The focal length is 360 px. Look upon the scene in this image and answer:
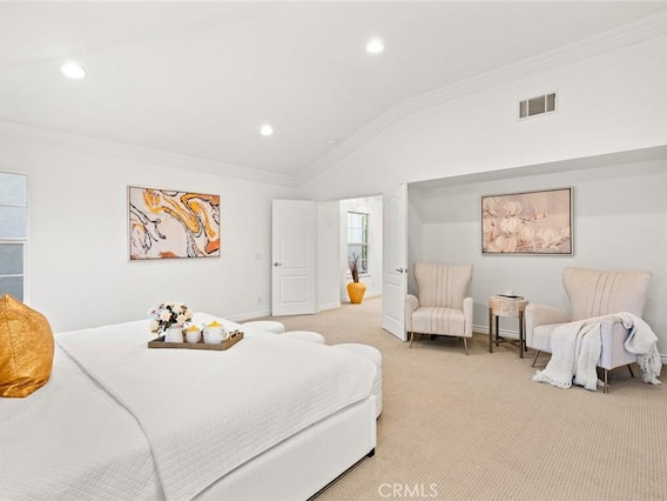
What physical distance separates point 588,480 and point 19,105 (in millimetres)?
5259

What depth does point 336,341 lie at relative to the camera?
4.52 m

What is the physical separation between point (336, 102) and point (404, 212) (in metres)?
1.61

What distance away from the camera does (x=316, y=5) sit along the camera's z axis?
2857 millimetres

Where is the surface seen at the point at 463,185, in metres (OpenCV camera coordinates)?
(1.81, -0.91, 4.94)

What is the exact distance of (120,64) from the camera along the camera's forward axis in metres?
3.13

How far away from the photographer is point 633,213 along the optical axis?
3.74 meters

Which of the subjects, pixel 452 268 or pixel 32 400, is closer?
pixel 32 400

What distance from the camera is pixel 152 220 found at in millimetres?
4684

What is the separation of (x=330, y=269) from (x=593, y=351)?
14.8ft

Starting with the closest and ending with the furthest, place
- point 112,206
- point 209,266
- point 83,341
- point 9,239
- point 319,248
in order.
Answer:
1. point 83,341
2. point 9,239
3. point 112,206
4. point 209,266
5. point 319,248

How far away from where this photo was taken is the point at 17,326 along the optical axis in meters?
1.56

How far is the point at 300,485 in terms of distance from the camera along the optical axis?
1.63 meters

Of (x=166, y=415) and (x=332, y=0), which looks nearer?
(x=166, y=415)

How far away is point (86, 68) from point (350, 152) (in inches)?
136

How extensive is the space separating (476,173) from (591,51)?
149cm

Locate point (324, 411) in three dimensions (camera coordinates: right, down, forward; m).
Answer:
(-0.04, 0.80, 1.77)

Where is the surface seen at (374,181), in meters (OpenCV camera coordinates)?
(0.60, -1.02, 5.26)

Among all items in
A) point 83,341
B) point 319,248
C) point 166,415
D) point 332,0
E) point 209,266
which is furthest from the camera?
point 319,248

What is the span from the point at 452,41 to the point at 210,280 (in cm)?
431

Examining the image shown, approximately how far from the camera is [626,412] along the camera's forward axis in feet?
8.43

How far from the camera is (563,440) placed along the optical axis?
2220 mm

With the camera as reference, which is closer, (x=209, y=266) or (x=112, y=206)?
(x=112, y=206)
